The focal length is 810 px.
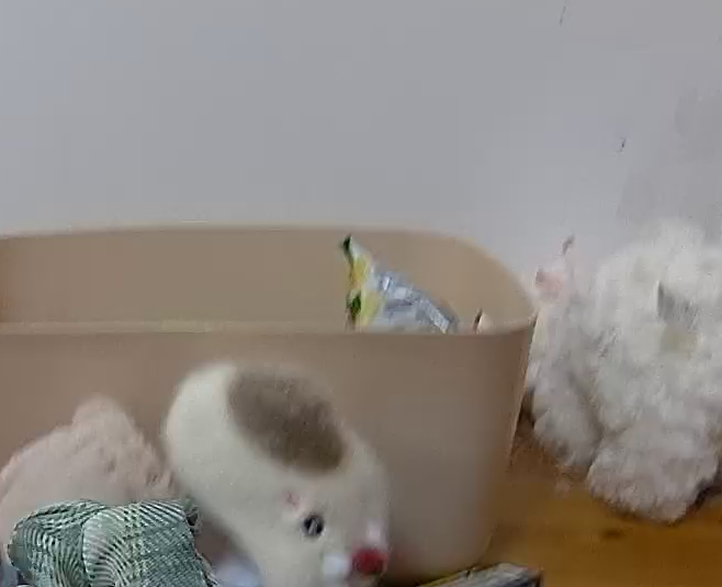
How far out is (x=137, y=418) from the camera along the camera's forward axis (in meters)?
0.288

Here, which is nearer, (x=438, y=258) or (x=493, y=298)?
(x=493, y=298)

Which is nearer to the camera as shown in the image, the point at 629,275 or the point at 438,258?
the point at 629,275

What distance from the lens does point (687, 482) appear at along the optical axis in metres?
0.385

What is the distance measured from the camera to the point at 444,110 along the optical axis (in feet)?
1.908

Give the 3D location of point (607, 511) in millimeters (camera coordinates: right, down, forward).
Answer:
(133, 107, 410)

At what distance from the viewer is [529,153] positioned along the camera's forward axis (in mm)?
583

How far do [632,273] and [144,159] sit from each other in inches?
14.47

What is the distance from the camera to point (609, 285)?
43.0 centimetres

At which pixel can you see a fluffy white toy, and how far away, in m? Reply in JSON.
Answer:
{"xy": [658, 372], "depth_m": 0.388}

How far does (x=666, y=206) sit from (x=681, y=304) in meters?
0.214

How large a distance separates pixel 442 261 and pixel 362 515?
243 millimetres

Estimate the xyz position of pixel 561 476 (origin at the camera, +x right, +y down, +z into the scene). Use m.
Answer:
(0.115, 0.097, 0.448)

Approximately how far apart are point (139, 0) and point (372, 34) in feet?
0.563

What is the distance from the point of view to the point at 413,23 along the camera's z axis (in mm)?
569

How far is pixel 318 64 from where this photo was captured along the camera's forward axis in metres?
0.581

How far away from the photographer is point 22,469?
239 mm

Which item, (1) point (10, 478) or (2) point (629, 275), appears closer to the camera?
(1) point (10, 478)
